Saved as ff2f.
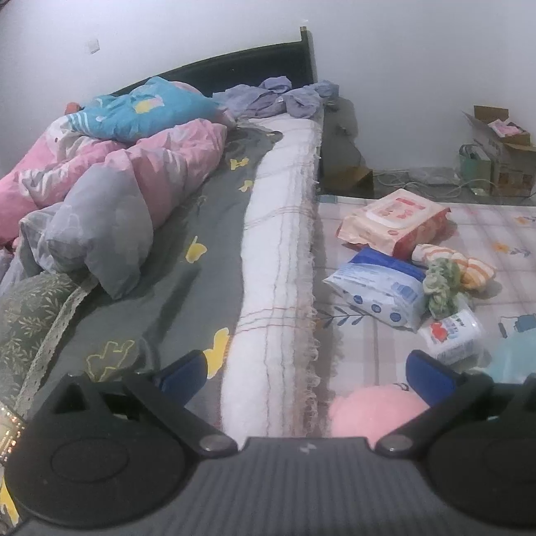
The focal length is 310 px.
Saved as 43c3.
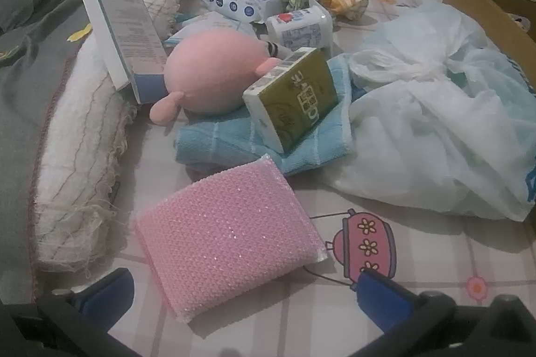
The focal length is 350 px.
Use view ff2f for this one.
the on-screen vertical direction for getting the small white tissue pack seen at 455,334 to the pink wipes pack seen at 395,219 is up
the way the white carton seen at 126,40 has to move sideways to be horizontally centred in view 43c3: right.
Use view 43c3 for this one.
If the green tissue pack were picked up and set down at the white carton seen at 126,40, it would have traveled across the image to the left.
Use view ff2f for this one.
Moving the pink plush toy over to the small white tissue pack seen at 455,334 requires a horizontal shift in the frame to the right.
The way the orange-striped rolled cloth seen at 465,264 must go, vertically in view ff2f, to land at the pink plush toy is down.
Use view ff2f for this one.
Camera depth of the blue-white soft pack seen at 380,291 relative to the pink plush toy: farther.
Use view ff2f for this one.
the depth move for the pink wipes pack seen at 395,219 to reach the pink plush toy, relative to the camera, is closer
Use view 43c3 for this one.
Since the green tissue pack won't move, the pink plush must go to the right in the image to meet it.
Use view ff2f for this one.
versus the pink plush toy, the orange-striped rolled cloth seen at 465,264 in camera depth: farther
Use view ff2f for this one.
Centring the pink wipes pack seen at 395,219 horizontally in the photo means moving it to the left.
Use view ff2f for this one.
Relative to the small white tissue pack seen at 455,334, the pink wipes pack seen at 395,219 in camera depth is farther.
